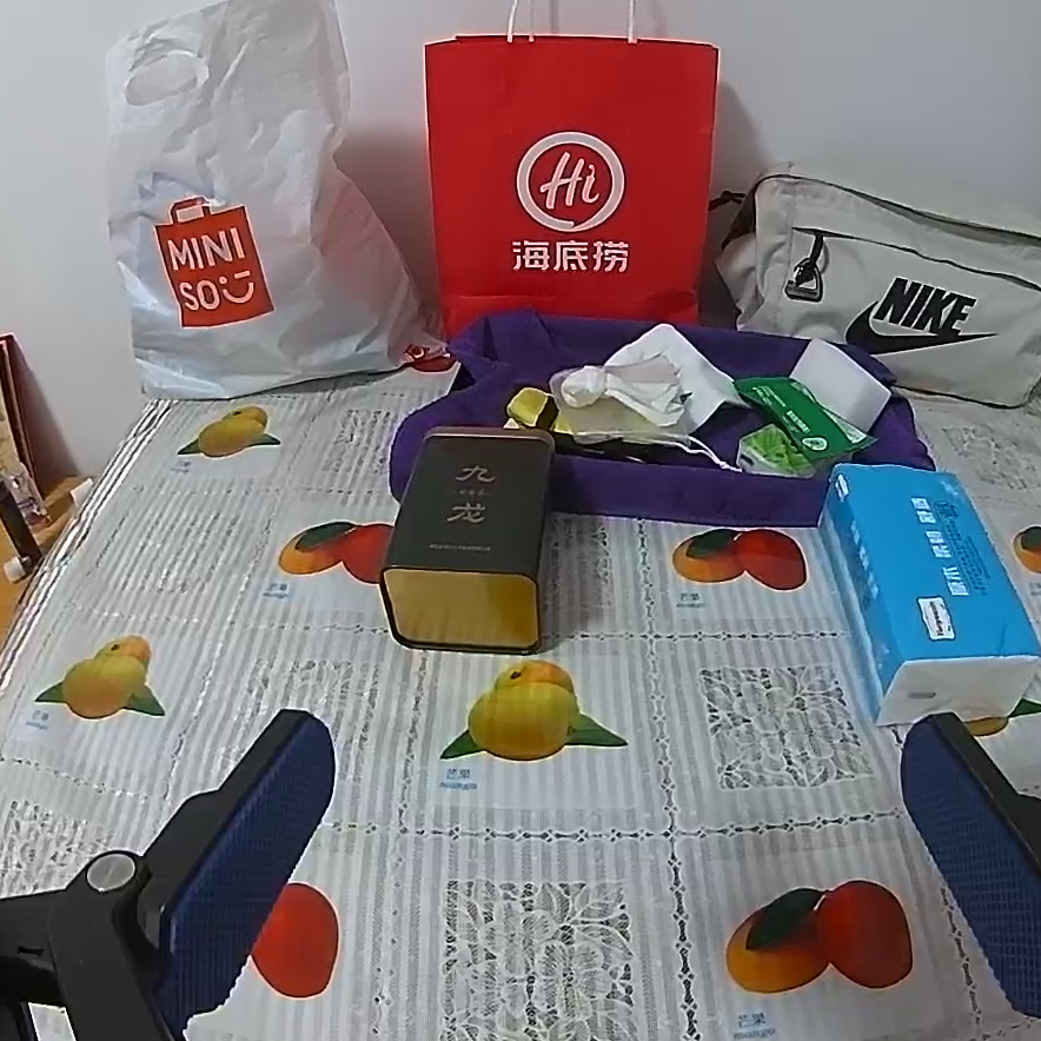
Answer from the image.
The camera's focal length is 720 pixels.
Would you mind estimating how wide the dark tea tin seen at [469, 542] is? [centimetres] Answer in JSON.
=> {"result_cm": 7.7}
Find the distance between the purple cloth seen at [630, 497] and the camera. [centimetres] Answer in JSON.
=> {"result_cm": 45.6}
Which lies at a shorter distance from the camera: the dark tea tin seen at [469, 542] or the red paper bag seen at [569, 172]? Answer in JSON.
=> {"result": "dark tea tin"}
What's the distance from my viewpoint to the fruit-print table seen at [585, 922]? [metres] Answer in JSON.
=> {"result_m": 0.267}
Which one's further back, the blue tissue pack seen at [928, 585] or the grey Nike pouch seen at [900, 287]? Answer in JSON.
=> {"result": "grey Nike pouch"}
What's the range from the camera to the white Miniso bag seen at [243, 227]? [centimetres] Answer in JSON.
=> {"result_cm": 43.3}
